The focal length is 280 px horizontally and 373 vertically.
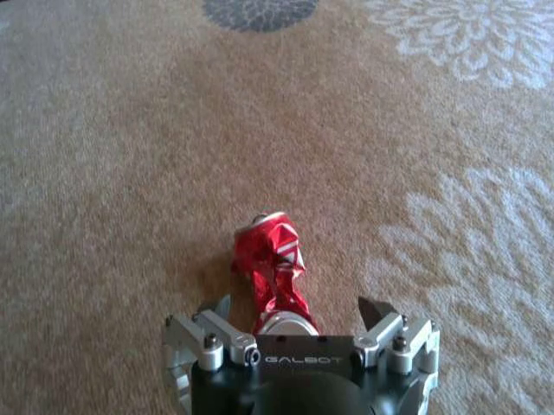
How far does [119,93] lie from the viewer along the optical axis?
430 millimetres

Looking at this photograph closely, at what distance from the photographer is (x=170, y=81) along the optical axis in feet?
1.453

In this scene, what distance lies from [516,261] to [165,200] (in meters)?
0.359

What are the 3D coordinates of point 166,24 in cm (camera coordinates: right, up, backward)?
(-22.1, 27.4, -54.9)

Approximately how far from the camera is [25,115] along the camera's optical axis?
1.332 feet

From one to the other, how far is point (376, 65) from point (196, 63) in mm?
294

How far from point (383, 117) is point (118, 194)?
0.341 m

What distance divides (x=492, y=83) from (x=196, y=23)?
51.4cm

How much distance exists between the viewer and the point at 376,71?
17.31 inches

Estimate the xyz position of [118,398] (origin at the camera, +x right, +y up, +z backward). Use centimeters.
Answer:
(-12.4, -10.8, -21.4)

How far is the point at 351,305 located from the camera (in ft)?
0.804

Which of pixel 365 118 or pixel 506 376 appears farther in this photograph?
pixel 365 118

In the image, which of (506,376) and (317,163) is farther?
(317,163)

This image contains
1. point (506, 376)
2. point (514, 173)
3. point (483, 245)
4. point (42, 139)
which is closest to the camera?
point (506, 376)

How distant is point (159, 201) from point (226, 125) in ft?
0.392

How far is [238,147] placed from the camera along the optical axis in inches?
14.03

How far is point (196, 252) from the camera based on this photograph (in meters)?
0.278

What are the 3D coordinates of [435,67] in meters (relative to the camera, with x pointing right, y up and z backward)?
(0.247, 0.170, -0.441)

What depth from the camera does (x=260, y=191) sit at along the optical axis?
31.7 cm

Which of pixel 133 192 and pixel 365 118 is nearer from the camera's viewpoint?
pixel 133 192

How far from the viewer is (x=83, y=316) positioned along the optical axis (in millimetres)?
249

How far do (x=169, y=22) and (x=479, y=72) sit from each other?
0.552 metres

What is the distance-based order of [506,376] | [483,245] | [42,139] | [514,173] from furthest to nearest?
1. [42,139]
2. [514,173]
3. [483,245]
4. [506,376]
